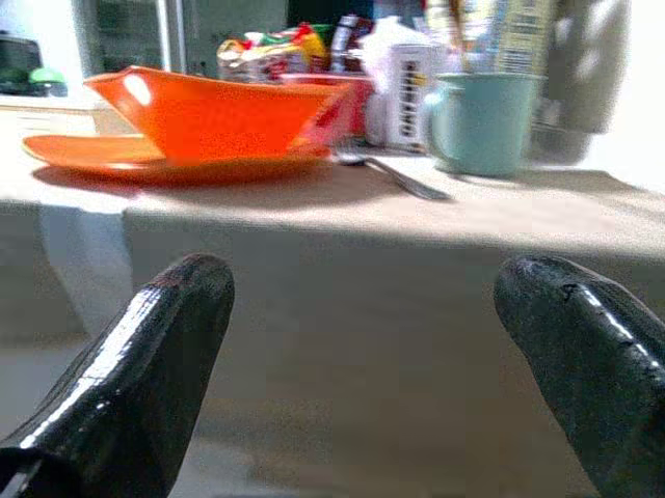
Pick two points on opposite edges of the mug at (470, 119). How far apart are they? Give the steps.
Actual size ≈ 9.0 cm
Endpoints: (422, 112), (530, 129)
Apparent size = sqrt((530 - 422)^2 + (129 - 112)^2) = 109 px
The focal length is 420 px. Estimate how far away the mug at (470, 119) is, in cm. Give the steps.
Distance from the camera = focal length * actual size / apparent size = 420 * 9.0 / 109 = 34.7 cm
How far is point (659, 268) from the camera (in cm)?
17.6
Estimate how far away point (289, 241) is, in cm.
19.8
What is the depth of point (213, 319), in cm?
8.7
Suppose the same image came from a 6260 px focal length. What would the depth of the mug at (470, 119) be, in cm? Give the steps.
Distance from the camera = focal length * actual size / apparent size = 6260 * 9.0 / 109 = 516.9 cm
